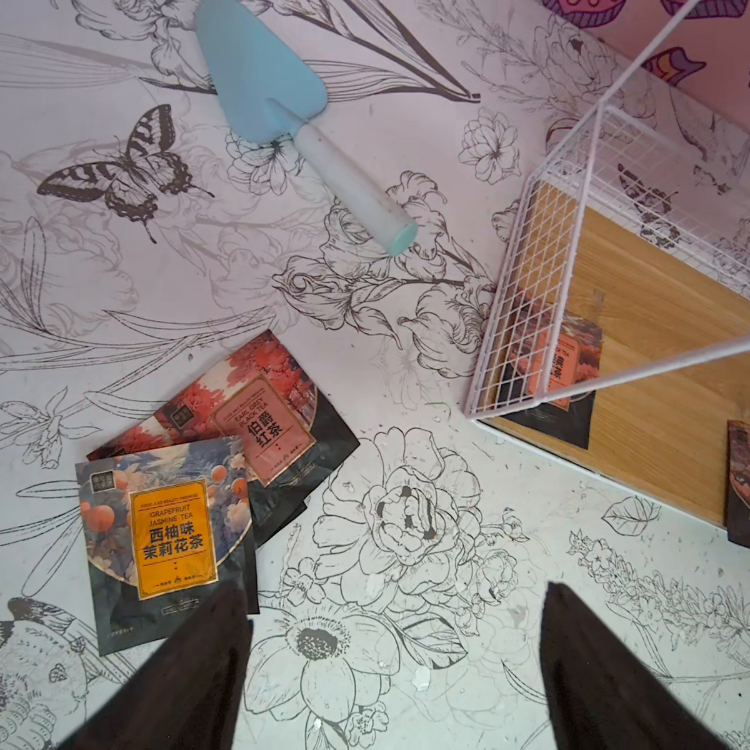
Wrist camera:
(1) Determine the left-right offset of the light blue trowel from the fingertips. Answer in centimetres.
Solution: 8.5 centimeters to the left
(2) Should you shift left or right to be lined up with the orange-label tea bag at x=168, y=511?
Solution: Left
(3) What forward distance along the approach axis separates the fingertips from the light blue trowel, in centimetres?
Solution: 27.8 centimeters
(4) how far is the orange-label tea bag at x=168, y=511 in front of gripper along the direction its pointing
Answer in centimetres.
Solution: 10.2 centimeters
(5) Find how much the light blue trowel is above or below the end effector axis, per the wrist camera. Answer in centimetres.
Solution: 11.4 centimeters up
